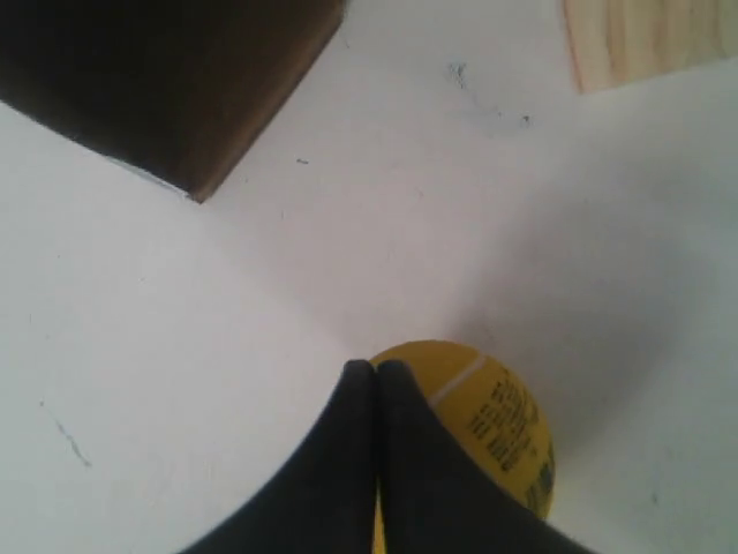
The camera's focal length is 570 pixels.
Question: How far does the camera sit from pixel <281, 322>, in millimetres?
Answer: 213 millimetres

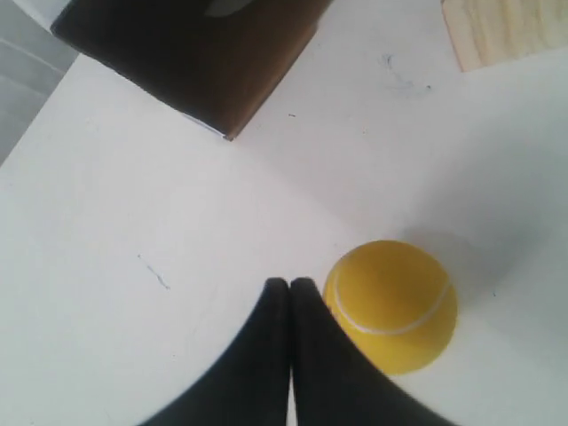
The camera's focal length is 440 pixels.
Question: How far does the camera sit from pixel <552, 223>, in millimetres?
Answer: 206 millimetres

